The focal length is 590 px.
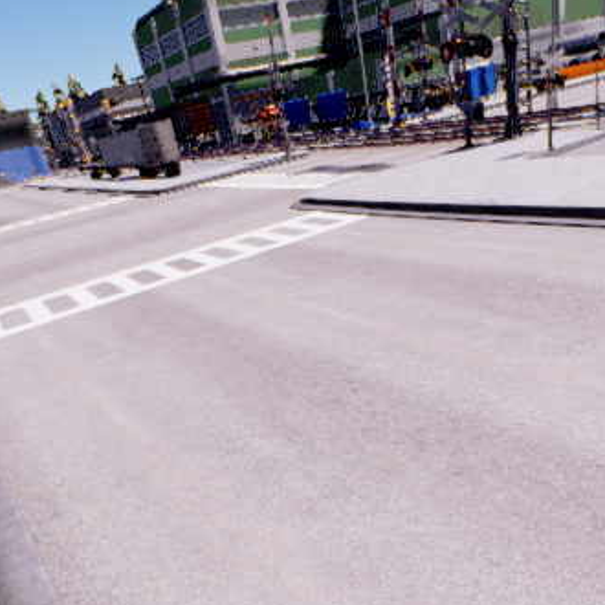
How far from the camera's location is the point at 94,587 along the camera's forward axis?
442 cm

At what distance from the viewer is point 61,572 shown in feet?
15.4

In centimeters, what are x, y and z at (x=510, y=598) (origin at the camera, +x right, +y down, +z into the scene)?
(136, 193, 353)

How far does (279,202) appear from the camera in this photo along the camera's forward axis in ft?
73.9

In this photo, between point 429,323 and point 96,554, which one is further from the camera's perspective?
point 429,323

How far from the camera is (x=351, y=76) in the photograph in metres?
61.0

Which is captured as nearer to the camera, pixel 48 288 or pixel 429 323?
pixel 429 323

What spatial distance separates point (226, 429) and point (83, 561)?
2160 mm

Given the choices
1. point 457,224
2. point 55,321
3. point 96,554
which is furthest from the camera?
point 457,224

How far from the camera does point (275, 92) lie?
36.8m

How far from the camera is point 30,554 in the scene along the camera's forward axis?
4.90 meters

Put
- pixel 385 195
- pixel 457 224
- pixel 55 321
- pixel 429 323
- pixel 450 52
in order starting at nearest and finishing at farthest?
pixel 429 323
pixel 55 321
pixel 457 224
pixel 385 195
pixel 450 52

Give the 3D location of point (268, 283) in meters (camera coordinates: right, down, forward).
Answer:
(-0.68, -0.30, 12.12)

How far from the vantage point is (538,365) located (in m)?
6.49

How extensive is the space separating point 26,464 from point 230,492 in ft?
9.40

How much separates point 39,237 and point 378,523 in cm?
2620

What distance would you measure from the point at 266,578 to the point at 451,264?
306 inches

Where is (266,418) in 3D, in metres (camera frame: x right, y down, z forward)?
(-0.40, 1.36, 6.57)

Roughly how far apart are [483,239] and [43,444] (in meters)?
8.91

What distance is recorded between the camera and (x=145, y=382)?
27.4 feet

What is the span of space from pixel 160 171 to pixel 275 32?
29.7 m

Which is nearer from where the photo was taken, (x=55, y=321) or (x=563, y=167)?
(x=55, y=321)

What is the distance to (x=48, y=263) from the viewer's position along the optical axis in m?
20.1
